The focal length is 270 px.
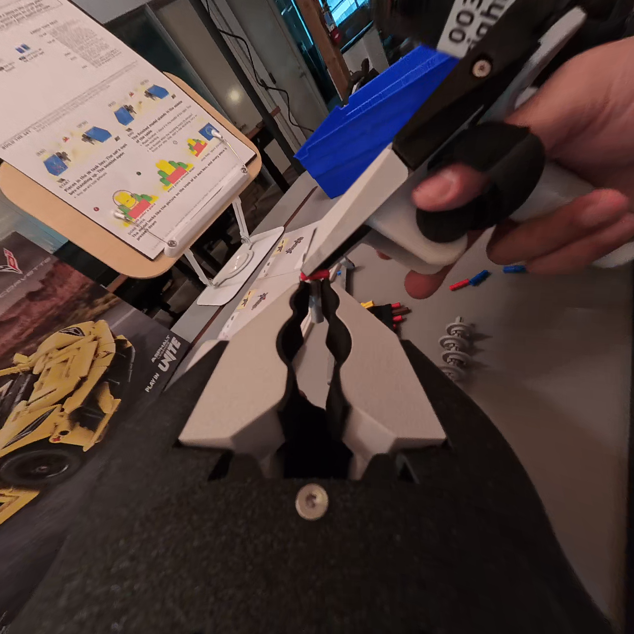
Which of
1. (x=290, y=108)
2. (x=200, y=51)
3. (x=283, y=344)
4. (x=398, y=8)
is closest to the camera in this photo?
(x=283, y=344)

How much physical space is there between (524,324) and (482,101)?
136mm

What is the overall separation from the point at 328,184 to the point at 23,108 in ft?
1.507

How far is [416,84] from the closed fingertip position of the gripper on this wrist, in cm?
34.6

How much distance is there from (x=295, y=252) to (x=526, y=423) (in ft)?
1.270

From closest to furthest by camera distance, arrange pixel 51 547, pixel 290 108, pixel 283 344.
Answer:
pixel 283 344 < pixel 51 547 < pixel 290 108

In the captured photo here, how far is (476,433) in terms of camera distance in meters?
0.066

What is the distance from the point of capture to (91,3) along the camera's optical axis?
2823mm

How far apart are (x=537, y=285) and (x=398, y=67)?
51.8 centimetres

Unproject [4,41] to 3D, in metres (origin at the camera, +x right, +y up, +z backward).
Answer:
(-0.458, 0.403, -0.390)

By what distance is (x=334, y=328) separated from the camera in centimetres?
10.5

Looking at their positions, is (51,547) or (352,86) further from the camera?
(352,86)

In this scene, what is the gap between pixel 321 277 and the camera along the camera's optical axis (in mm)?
137

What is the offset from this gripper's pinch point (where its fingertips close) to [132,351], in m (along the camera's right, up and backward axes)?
(-0.277, -0.067, -0.247)

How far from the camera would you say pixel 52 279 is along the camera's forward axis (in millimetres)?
347

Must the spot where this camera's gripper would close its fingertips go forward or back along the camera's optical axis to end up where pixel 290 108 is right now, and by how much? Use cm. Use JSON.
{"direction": "forward", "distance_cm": 458.5}

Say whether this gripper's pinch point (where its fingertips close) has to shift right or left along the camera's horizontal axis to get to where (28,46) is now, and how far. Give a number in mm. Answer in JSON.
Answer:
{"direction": "left", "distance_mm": 433}

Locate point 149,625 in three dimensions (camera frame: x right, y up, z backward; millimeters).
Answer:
(-23, -43, -37)

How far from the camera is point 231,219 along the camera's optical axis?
2618mm

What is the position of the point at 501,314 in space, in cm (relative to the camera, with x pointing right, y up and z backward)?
(13.1, 0.2, -18.8)

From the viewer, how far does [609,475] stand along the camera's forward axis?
0.381ft

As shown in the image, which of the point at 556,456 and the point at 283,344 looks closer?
the point at 283,344

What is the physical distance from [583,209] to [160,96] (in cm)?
61.2

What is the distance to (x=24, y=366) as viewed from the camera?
31.0 cm

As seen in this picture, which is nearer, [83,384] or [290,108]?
[83,384]

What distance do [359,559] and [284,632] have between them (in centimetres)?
1.4

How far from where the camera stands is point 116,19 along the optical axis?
2984mm
